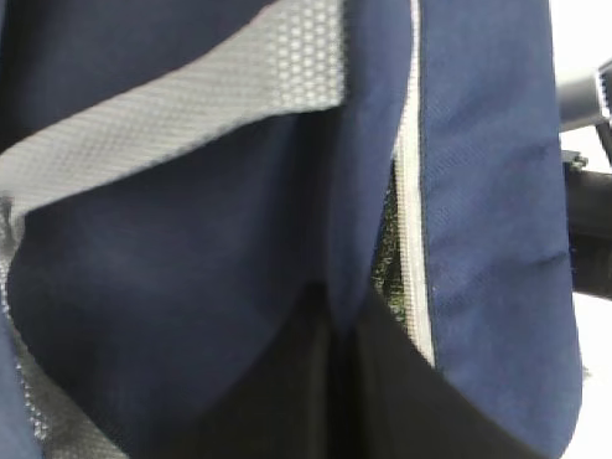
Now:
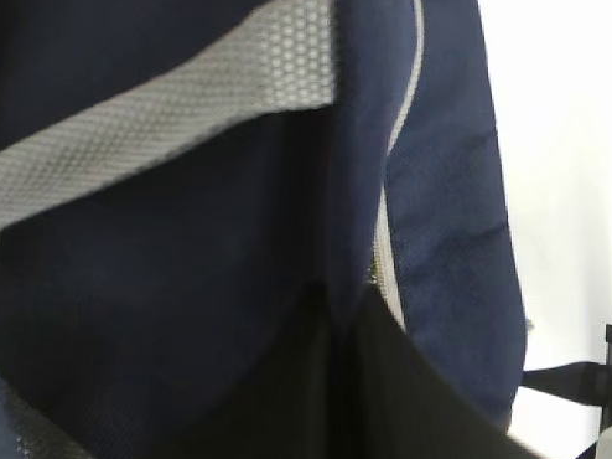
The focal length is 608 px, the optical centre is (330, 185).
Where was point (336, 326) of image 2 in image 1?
on the gripper
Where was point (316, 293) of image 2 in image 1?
on the gripper
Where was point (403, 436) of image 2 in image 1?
on the gripper
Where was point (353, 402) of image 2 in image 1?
on the gripper
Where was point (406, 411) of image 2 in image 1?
on the gripper
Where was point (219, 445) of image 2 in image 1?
on the gripper
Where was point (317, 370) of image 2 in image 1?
on the gripper
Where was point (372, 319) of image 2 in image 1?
on the gripper
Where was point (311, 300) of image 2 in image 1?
on the gripper
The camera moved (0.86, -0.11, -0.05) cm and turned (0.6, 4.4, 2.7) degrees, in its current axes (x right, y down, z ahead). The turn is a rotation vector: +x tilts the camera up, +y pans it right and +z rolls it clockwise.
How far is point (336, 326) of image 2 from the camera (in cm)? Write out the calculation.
Same point in image 1: it moves with the camera, so can't triangulate
Depth ≈ 10.2 cm
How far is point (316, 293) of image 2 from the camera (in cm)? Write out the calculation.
Same point in image 1: it moves with the camera, so can't triangulate
Depth ≈ 11.2 cm
